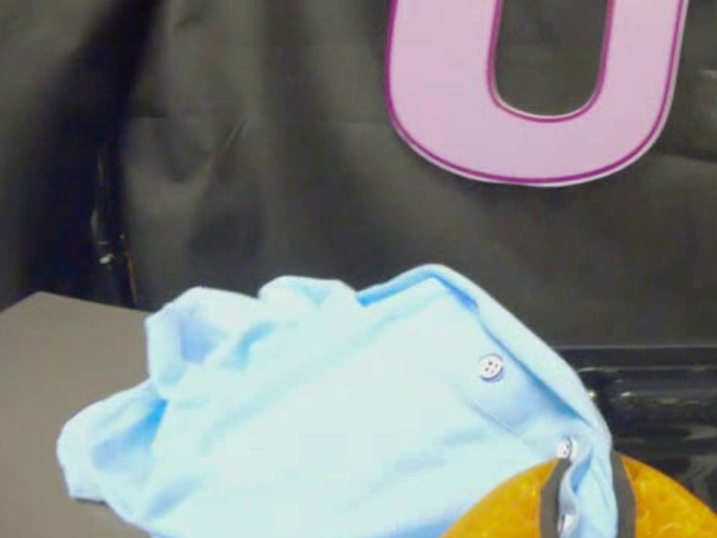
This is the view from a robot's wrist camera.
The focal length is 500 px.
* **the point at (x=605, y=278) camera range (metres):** 0.486
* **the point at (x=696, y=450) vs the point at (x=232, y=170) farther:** point at (x=232, y=170)
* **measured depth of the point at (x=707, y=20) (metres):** 0.329
